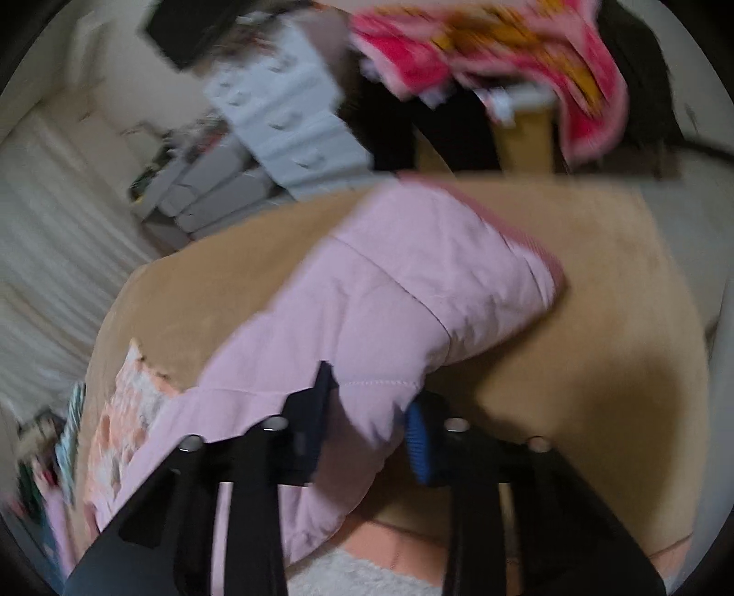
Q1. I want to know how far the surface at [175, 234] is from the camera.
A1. About 224.1 centimetres.

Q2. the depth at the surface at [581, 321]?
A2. 10.4 centimetres, roughly.

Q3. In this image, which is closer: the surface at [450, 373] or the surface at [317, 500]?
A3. The surface at [317, 500] sits closer.

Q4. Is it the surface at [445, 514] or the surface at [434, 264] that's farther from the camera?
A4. The surface at [434, 264] lies farther out.

